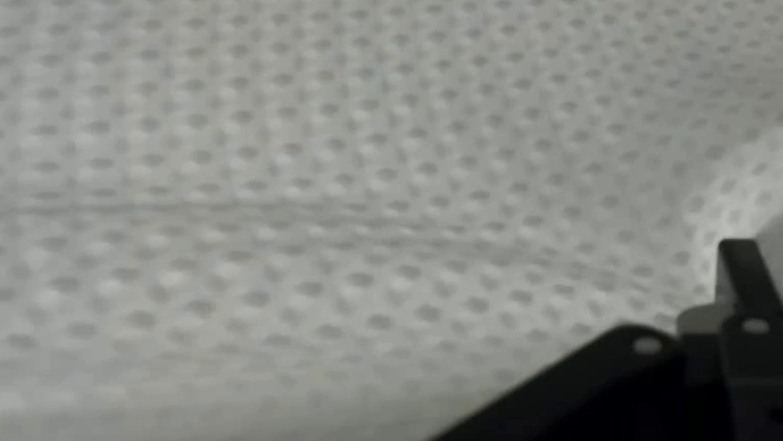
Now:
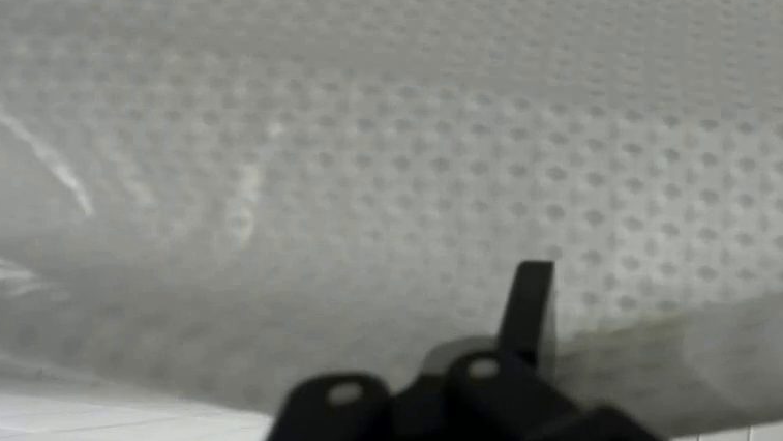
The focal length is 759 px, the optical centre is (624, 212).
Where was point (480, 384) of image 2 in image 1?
on the gripper
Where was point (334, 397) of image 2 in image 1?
on the gripper
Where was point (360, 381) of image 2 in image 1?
on the gripper
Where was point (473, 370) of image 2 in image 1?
on the gripper
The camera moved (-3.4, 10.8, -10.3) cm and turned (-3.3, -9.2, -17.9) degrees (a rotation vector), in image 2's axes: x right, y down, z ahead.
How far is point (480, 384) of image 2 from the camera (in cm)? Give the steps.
Same point in image 1: it moves with the camera, so can't triangulate
Depth ~ 10.9 cm
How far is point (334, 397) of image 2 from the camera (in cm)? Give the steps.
Same point in image 1: it moves with the camera, so can't triangulate
Depth ~ 10.3 cm
